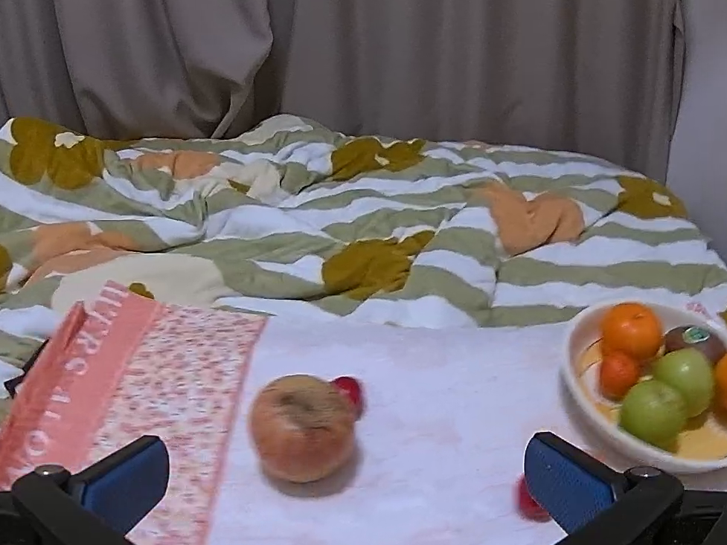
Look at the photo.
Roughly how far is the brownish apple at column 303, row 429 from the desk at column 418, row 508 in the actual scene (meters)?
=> 0.095
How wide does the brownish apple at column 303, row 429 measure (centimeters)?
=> 6.9
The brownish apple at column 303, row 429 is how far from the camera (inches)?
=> 13.3
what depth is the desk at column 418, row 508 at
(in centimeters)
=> 35.0
